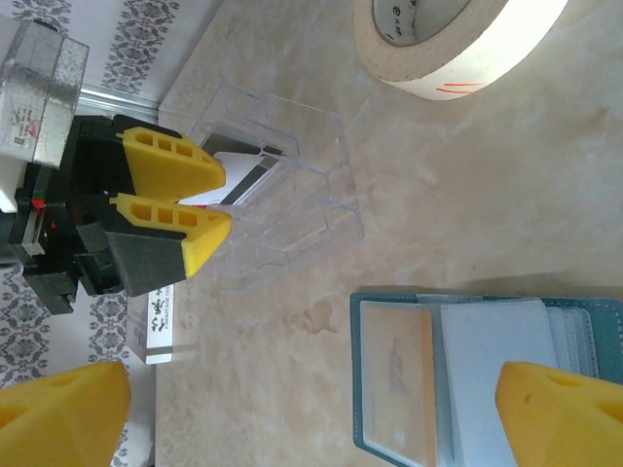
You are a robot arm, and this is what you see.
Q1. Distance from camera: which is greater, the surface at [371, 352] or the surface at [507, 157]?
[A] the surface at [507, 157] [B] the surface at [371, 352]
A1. [B]

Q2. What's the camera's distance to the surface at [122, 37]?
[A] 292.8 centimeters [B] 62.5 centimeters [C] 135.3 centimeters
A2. [B]

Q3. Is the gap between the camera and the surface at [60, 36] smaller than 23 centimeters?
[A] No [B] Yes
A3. [B]

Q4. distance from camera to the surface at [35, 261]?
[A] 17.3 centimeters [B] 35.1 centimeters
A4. [A]

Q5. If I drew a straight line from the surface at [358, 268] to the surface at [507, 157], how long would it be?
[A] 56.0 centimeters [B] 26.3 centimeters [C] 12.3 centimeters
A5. [C]

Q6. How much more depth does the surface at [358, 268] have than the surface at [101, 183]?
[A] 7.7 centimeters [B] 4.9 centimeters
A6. [B]

